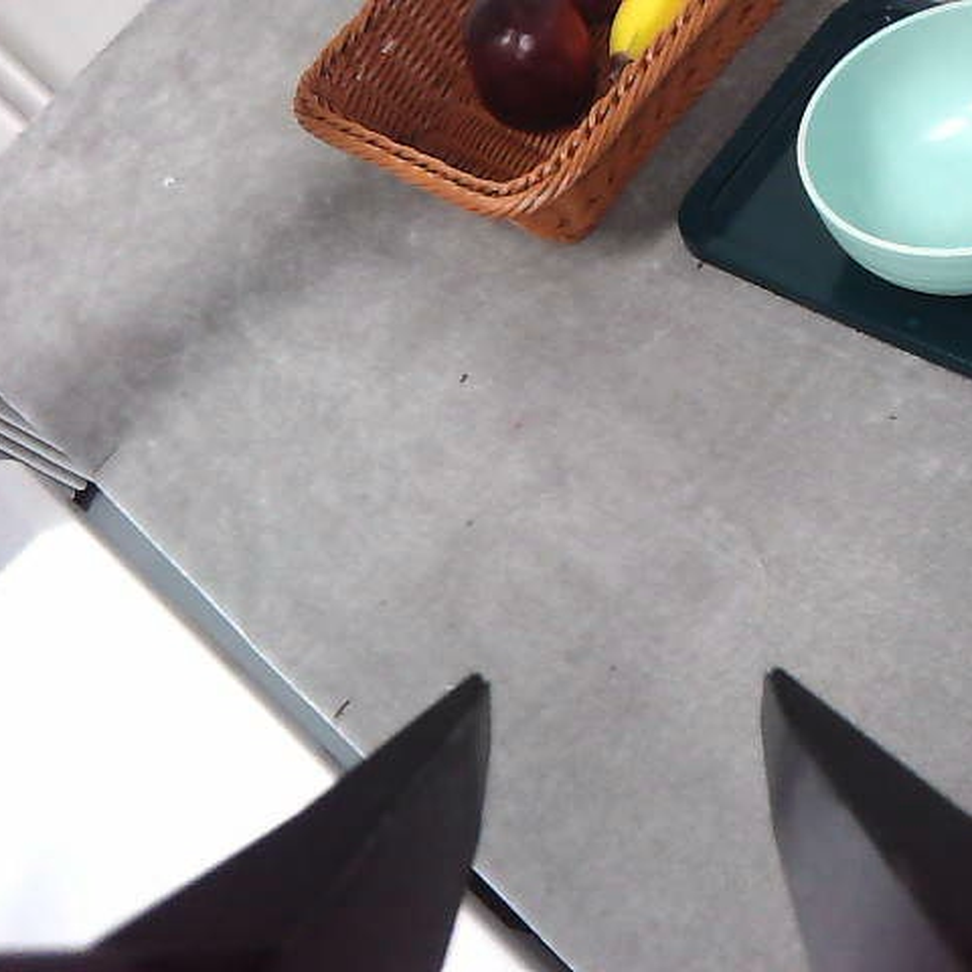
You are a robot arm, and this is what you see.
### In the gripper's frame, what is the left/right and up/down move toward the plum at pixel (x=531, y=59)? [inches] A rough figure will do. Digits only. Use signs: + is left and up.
(2, 4)

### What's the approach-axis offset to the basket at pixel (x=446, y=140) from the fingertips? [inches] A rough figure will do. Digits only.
17

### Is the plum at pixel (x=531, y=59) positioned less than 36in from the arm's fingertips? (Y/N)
Y

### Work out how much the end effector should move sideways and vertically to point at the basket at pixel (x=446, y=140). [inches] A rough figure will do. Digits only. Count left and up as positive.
(4, 3)

